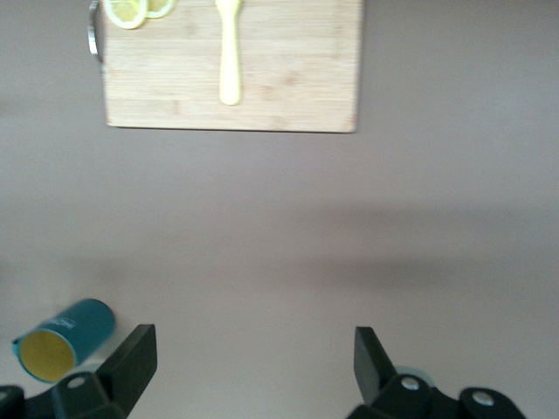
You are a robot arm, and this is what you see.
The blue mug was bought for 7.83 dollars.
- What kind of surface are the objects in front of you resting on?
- They are resting on a plain, smooth greyish surface.
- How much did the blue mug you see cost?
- The blue mug cost 7.83 dollars.
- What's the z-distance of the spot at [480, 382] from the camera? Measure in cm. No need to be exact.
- 49 centimetres
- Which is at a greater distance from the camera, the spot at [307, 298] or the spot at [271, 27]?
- the spot at [307, 298]
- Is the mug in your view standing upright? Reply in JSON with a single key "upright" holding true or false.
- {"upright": false}
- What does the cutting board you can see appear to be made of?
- It appears to be made of light-coloured wood.
